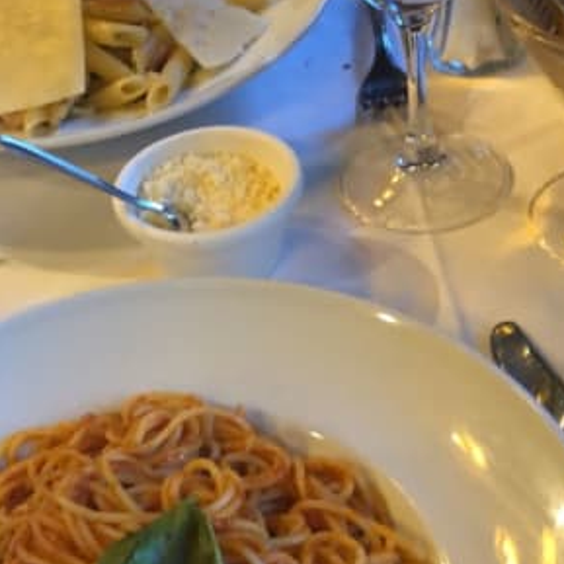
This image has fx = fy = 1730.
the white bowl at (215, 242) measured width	8 cm
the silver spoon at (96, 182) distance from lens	79 cm
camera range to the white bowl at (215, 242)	75 cm
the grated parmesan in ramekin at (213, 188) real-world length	6 cm
